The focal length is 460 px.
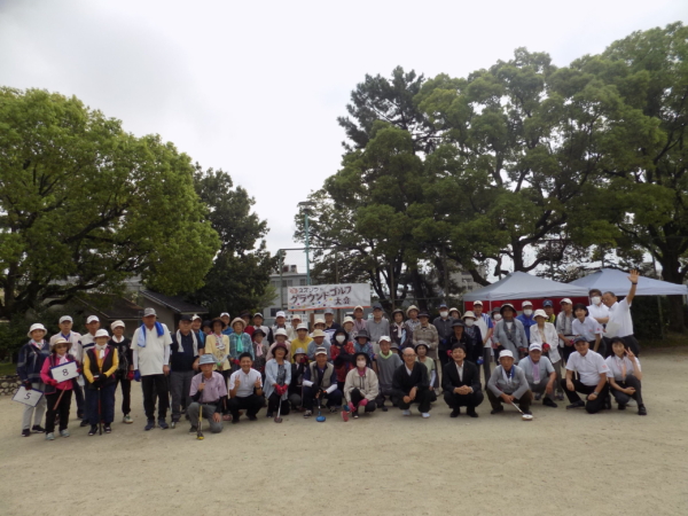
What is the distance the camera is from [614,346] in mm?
6516

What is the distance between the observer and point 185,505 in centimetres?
379

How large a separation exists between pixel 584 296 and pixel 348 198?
9.25 meters

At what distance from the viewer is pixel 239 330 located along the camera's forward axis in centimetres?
774

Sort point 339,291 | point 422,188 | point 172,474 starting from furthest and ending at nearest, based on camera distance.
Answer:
point 422,188, point 339,291, point 172,474

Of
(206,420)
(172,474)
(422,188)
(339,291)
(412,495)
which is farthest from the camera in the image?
(422,188)

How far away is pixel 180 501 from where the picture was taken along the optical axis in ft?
12.7

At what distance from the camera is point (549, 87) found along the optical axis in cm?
1461

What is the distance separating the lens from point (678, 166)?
15.1 meters

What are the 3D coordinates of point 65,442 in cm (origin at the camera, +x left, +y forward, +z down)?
(375, 616, 248)

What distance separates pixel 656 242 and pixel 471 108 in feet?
25.7

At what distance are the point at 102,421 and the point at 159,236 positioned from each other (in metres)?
9.63

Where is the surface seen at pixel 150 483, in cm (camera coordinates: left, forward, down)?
(185, 438, 216)

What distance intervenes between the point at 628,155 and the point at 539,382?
9674 millimetres

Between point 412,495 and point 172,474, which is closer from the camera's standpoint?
point 412,495

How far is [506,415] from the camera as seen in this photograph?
6.52 meters

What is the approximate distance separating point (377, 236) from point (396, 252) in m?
0.82

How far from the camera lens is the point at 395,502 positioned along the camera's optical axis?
366 centimetres

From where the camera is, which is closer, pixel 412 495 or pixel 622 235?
pixel 412 495

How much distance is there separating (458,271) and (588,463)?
1077cm

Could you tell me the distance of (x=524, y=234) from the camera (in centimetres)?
1394

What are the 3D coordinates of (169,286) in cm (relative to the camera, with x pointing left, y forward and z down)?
(624, 1631, 100)
